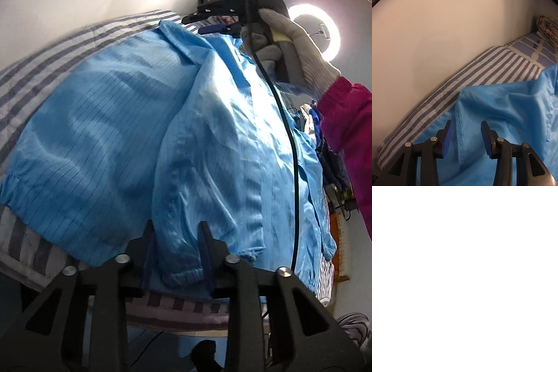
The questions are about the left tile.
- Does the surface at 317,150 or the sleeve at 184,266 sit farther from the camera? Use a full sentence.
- Of the surface at 317,150 and the sleeve at 184,266, the camera is farther from the surface at 317,150.
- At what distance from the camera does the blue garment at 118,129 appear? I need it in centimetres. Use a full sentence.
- Relative to the camera, the blue garment at 118,129 sits at a depth of 13.4 cm.
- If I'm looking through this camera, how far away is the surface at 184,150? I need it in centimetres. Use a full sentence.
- The camera is separated from the surface at 184,150 by 14.4 cm.
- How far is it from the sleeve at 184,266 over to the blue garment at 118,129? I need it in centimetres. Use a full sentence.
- From the sleeve at 184,266 to the blue garment at 118,129 it is 11.9 cm.
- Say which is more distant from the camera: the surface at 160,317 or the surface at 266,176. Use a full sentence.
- Between the surface at 160,317 and the surface at 266,176, the object deeper in the scene is the surface at 266,176.
